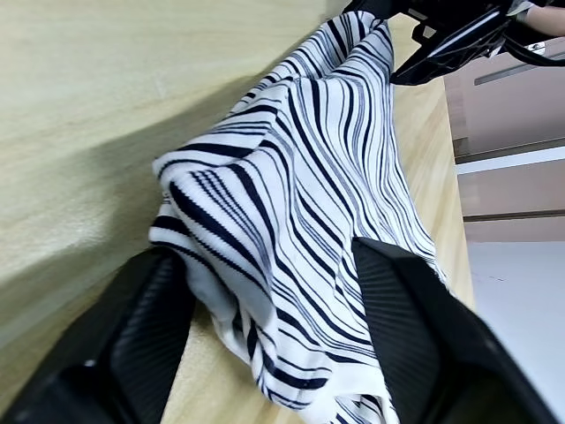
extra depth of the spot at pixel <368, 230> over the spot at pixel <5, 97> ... 4.8 in
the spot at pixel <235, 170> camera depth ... 3.3 in
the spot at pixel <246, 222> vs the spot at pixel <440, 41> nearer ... the spot at pixel <246, 222>
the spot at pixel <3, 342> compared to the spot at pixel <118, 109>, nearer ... the spot at pixel <3, 342>
